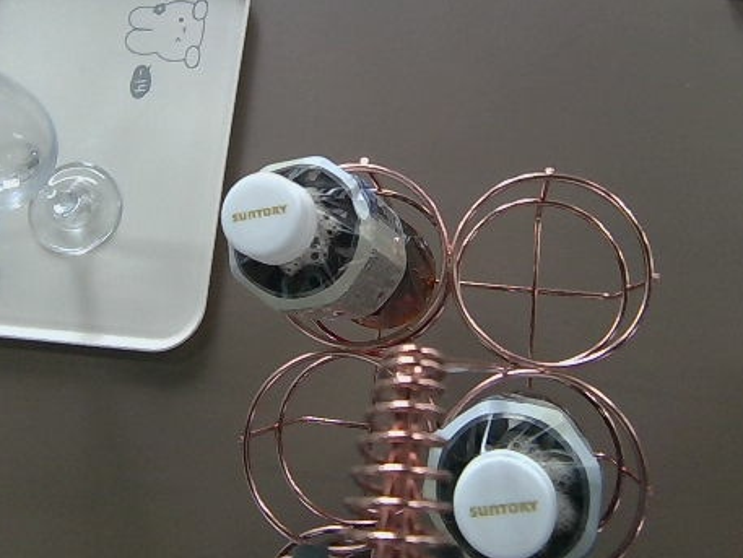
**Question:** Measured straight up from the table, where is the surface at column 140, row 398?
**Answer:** The surface at column 140, row 398 is 0.0 cm above the table.

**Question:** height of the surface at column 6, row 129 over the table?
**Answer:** Measured up from the table, the surface at column 6, row 129 is at 18.1 cm.

